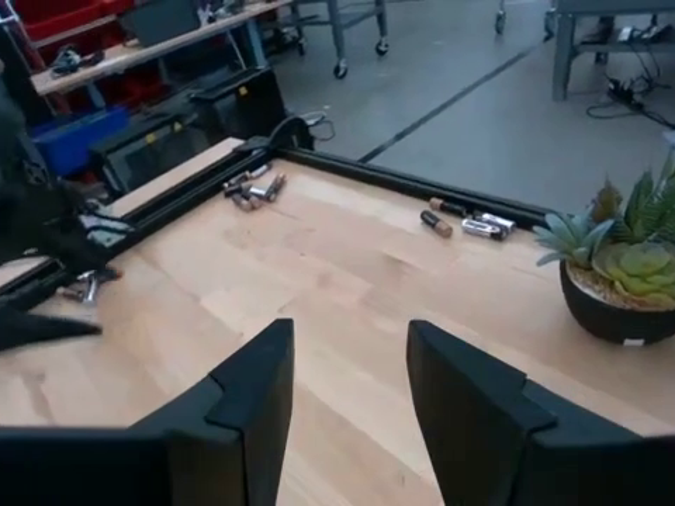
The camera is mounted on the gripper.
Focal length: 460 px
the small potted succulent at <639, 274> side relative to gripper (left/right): right
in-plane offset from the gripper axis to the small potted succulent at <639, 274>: right 22.7 centimetres, down 7.3 centimetres
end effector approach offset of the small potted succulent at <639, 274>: 20.6 centimetres
